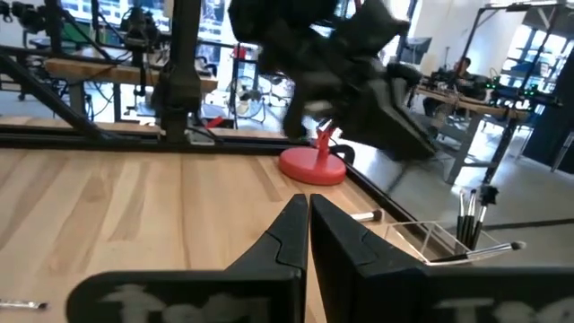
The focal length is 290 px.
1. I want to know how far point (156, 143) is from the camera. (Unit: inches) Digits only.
23.5
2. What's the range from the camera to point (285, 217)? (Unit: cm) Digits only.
8.4
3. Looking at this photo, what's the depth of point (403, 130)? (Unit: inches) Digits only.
9.6
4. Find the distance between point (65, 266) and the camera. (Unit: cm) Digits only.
30.3
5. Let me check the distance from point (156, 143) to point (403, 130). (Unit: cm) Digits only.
50.7
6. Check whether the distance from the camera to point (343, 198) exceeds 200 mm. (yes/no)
Yes.
